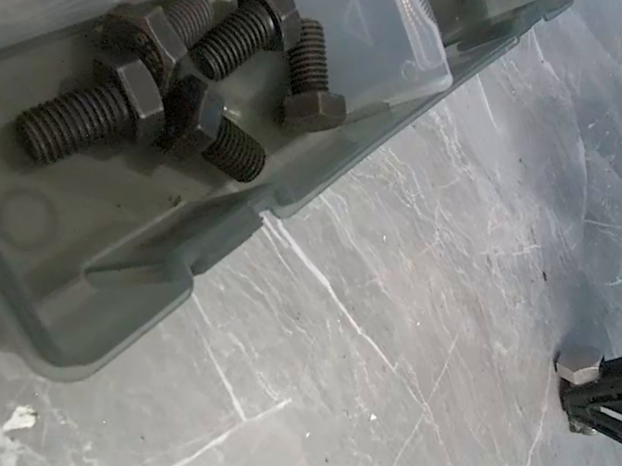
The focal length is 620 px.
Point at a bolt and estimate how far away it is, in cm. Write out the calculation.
Position in the image: (316, 111)
Opposite edges: (306, 20), (315, 130)
Apparent span = √((315 − 306)² + (130 − 20)²) = 110 px
Real span ≈ 3.7 cm
Depth = focal length × real span ÷ apparent span = 620 × 3.7 ÷ 110 = 20.9 cm
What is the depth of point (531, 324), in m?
0.353
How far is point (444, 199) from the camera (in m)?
0.299
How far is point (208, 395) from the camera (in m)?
0.201
